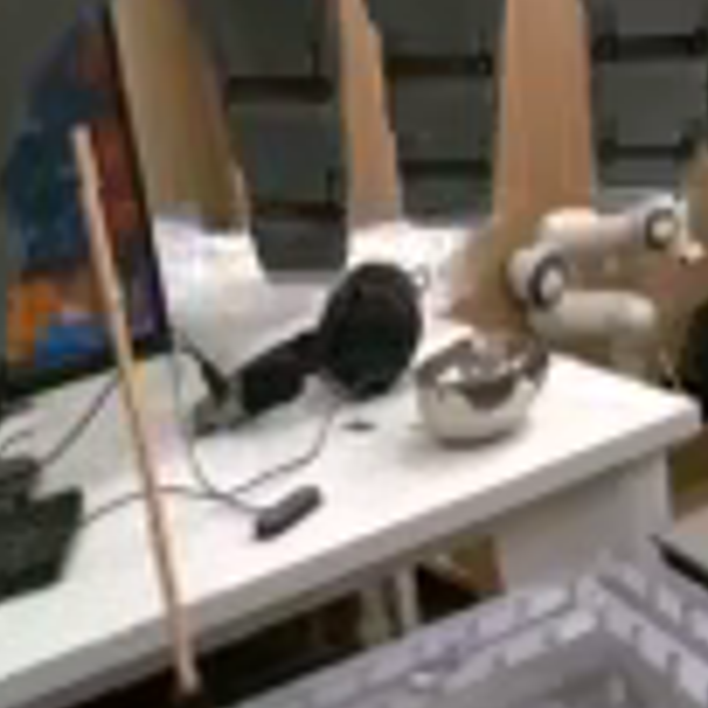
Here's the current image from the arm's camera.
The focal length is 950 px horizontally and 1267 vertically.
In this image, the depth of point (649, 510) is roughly 77.1 centimeters.
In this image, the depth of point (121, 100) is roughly 96.7 centimeters.
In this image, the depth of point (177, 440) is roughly 102.3 centimeters.
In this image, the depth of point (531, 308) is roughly 258.7 centimeters.
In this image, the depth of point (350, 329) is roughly 99.4 centimeters.
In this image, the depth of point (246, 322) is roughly 108.3 centimeters.
